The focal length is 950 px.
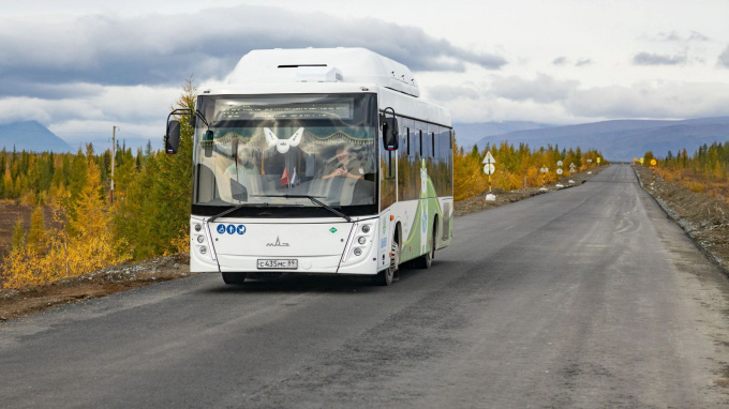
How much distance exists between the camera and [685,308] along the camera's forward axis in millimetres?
12367

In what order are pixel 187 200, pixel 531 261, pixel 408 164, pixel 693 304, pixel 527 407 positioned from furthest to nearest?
pixel 187 200 → pixel 531 261 → pixel 408 164 → pixel 693 304 → pixel 527 407

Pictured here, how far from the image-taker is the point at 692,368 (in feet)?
27.0

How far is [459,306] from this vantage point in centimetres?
1218

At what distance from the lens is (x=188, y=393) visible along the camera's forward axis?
272 inches

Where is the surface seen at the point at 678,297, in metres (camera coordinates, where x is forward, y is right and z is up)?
(13.68, 4.53, -1.34)

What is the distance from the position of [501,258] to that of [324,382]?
504 inches

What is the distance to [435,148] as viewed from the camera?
17.5 metres

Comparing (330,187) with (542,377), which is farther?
(330,187)

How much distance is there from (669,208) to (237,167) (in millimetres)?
41668

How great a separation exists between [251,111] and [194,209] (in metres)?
1.58

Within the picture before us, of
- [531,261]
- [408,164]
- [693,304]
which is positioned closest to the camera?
[693,304]

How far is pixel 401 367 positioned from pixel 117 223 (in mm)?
67674

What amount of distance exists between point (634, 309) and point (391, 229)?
369 cm

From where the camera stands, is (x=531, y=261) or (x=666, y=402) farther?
(x=531, y=261)

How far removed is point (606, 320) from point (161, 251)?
47531 millimetres

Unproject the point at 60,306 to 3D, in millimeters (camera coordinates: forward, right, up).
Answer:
(12297, -3949, -1330)

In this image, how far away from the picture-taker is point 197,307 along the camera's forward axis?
1191 cm

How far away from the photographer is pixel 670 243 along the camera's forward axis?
25.5 m

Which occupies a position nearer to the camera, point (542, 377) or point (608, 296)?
point (542, 377)

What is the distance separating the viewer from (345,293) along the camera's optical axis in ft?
44.0

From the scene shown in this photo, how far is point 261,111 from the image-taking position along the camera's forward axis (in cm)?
1316

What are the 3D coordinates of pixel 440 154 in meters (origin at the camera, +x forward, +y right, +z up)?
(18.00, 1.44, 0.95)
